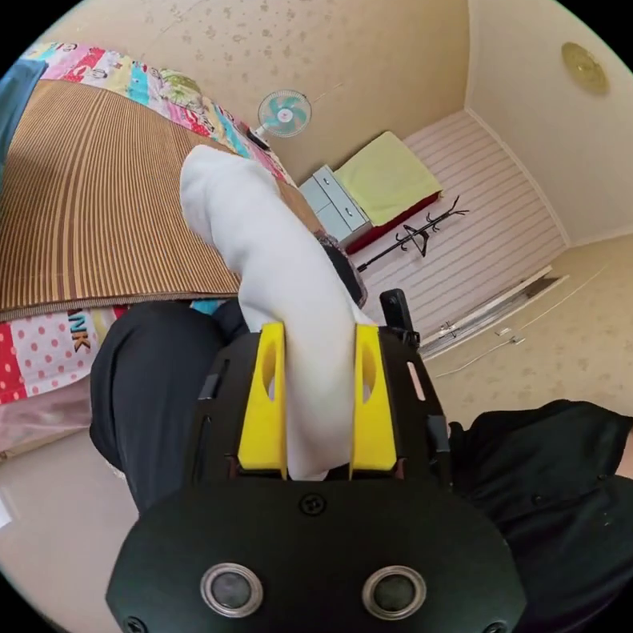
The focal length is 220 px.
How much distance separates the camera from the spot at (128, 278) (m)?
0.31 m

How much more distant than the spot at (297, 171) is the spot at (366, 249) (m)?
0.52 m

From where this photo was taken, how far away is the spot at (449, 214) (m)?
2.55 m

